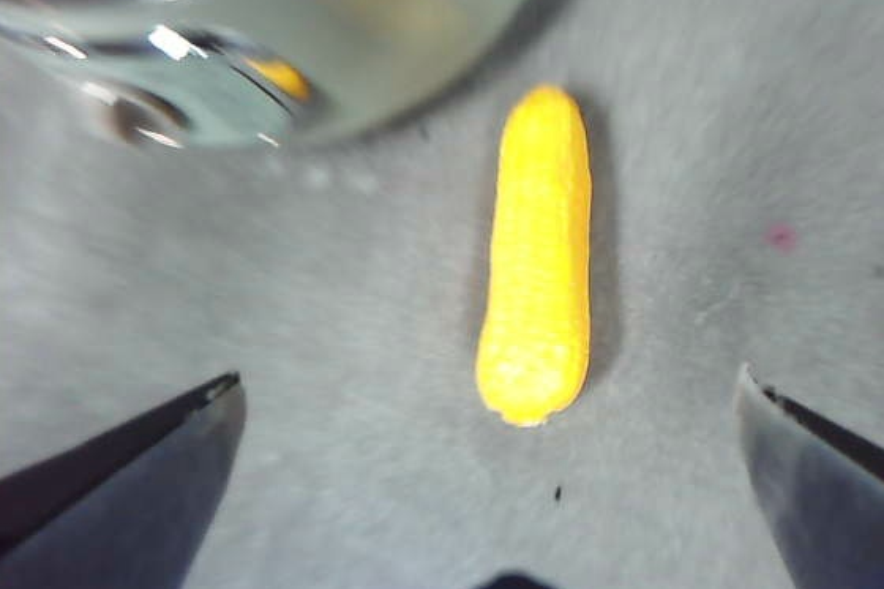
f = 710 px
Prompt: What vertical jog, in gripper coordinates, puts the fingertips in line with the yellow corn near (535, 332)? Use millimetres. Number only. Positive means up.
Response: -46

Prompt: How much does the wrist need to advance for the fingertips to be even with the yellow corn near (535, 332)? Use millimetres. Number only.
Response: 114

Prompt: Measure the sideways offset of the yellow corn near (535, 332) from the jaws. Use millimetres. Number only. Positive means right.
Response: 11

